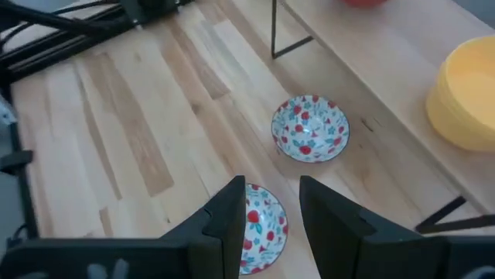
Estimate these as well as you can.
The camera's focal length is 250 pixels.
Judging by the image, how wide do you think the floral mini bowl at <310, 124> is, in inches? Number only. 4.8
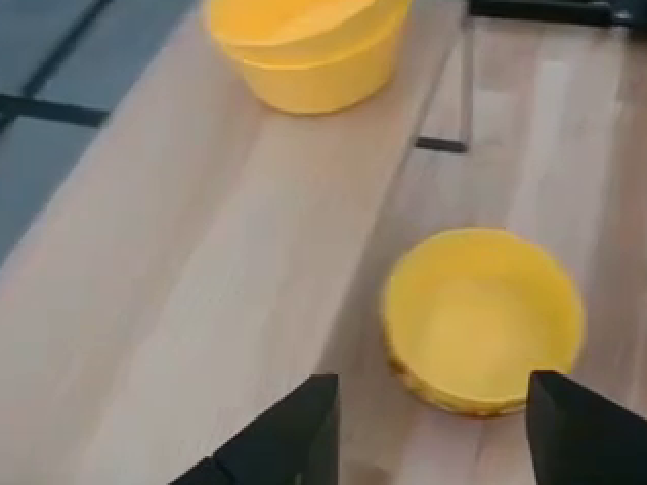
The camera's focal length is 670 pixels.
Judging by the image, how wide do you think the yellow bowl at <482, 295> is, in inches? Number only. 4.7
